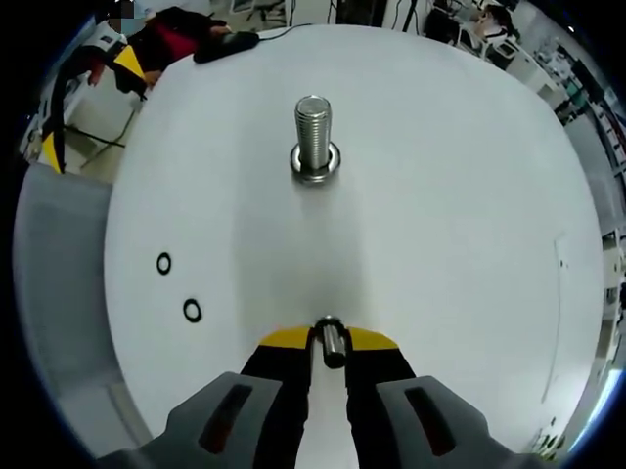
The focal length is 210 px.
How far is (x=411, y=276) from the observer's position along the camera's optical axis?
0.14 metres

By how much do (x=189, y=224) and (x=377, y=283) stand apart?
0.15m

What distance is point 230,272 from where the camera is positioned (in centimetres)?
13.7

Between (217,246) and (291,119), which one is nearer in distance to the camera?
(217,246)

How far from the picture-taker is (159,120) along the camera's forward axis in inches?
6.82

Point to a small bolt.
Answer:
[333, 348]

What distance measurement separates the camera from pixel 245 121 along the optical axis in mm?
165

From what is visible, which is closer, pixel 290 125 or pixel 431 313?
pixel 431 313

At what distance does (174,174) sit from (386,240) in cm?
19.6

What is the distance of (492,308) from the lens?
13.1 cm

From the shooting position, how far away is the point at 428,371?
121 mm

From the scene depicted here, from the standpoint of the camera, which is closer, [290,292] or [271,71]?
[290,292]

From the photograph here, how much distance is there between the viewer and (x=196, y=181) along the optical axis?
0.15 metres

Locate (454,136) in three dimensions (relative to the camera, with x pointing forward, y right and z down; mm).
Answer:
(166, 141, -109)

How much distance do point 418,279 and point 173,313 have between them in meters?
0.19

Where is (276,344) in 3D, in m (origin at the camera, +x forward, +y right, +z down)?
(0.081, -0.019, 0.046)

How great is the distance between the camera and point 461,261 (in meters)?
0.14

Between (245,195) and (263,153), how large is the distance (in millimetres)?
40
